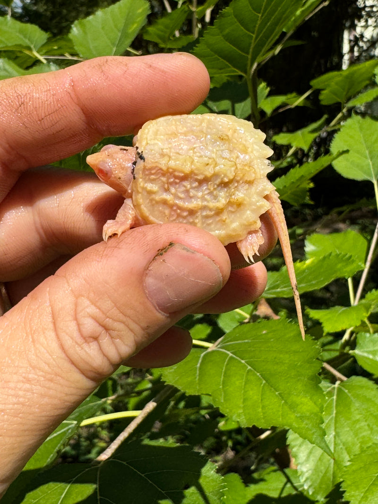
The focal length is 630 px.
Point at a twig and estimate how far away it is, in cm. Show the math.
Pixel: (136, 422)
Endpoints: (98, 461), (171, 385)
Apparent span = √((171 − 98)² + (461 − 385)²) = 105 px
Real span ≈ 4.1 cm
Distance = focal length × real span ÷ apparent span = 630 × 4.1 ÷ 105 = 24.6 cm
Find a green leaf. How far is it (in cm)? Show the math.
Pixel: (258, 377)
Endpoints: (163, 369), (322, 393)
Apparent span = √((322 − 163)² + (393 − 369)²) = 161 px
Real span ≈ 5.3 cm
Distance = focal length × real span ÷ apparent span = 630 × 5.3 ÷ 161 = 20.7 cm
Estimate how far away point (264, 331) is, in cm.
22.7
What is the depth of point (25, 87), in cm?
22.4
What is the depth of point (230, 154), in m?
0.218
